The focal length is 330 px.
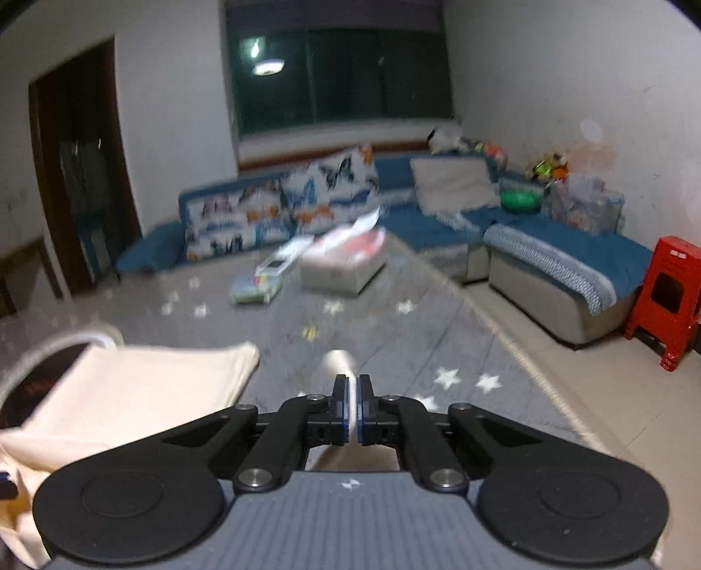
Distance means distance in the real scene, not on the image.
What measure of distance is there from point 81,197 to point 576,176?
185.78 inches

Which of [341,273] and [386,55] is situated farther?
[386,55]

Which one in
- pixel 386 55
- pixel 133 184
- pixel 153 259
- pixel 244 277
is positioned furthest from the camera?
pixel 386 55

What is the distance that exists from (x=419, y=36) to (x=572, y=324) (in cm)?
292.6

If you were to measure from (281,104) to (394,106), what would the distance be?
1047 mm

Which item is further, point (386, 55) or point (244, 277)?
point (386, 55)

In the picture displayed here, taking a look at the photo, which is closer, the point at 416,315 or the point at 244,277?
the point at 416,315

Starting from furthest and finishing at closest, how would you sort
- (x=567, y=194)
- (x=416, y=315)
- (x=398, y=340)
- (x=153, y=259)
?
(x=567, y=194) > (x=153, y=259) > (x=416, y=315) > (x=398, y=340)

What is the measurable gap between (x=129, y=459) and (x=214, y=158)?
2269 millimetres

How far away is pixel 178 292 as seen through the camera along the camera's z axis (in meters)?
0.503

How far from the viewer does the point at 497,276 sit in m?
1.616

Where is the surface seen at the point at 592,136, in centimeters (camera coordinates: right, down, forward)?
(147.1, -101.4, 137.1)

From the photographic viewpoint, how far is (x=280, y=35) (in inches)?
82.00

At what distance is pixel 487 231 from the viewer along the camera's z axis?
5.263 ft

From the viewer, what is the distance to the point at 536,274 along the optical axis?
1302 mm

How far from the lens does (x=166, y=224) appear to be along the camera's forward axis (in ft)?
5.588

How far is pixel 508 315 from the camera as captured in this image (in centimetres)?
148.9

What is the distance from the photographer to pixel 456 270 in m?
1.674

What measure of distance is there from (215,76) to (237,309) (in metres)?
2.065

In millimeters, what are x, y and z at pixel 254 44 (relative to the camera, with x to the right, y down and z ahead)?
(-829, -2237, 2067)

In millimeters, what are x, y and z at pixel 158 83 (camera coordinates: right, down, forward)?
(-1287, -1466, 1523)

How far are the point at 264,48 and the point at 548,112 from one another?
233.3 cm

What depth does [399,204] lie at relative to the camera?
2.139 meters
